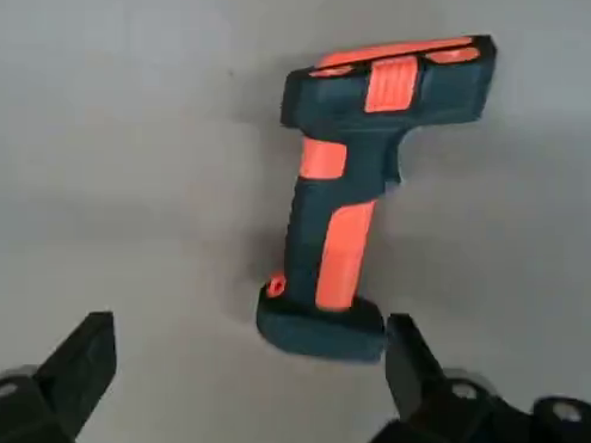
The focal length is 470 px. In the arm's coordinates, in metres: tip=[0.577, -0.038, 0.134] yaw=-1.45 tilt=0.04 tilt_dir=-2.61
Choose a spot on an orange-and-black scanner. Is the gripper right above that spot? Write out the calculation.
Orange-and-black scanner: pixel (354, 104)
Spot straight below the gripper: (264, 220)
Gap right in the image ≈ 0.044 m
Gap up in the image ≈ 0.070 m
Image right, in the arm's axes = (cos(yaw), sin(yaw)) = (cos(-1.45), sin(-1.45)) = (0.121, -0.993)
Image up, in the arm's axes = (-sin(yaw), cos(yaw)) = (0.993, 0.121)
Move = gap right × image right + gap up × image up = 0.044 × (0.121, -0.993) + 0.070 × (0.993, 0.121) = (0.075, -0.035) m
New position = tip + move = (0.577, -0.038) + (0.075, -0.035) = (0.652, -0.073) m
Distance to move = √(0.075² + (-0.035)²) = 0.083 m
Lined up (within 0.02 m)? 0.083 ≥ 0.02, so no
